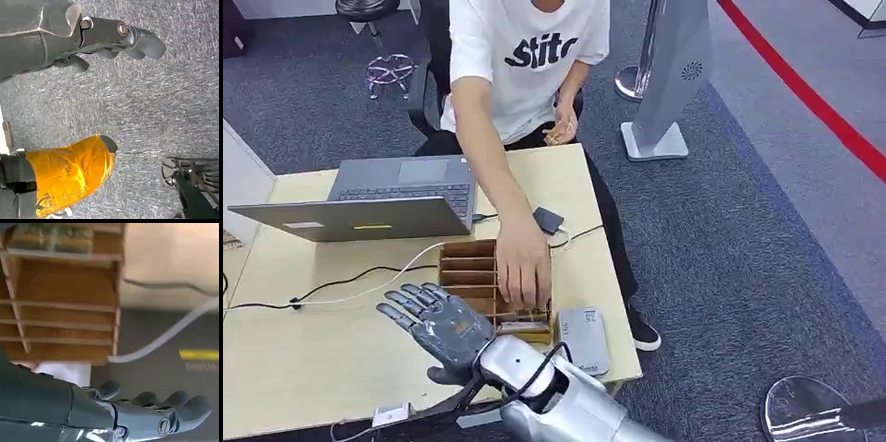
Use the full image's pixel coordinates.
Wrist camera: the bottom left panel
the point at [115, 240] compared to the point at [15, 271], nearer: point at [115, 240]
3D distance between the point at [115, 240] and the point at [67, 250] (millimeters): 49
spatial distance the point at [197, 391] to the point at [17, 261] (millimeters): 278
3D distance between the point at [8, 308] and the point at [104, 239] (millimeters): 129
shallower of the point at [67, 250] and the point at [17, 261]: point at [67, 250]
the point at [8, 308] camera range (millimeters): 271
measured depth of the point at [197, 391] (millimeters): 332
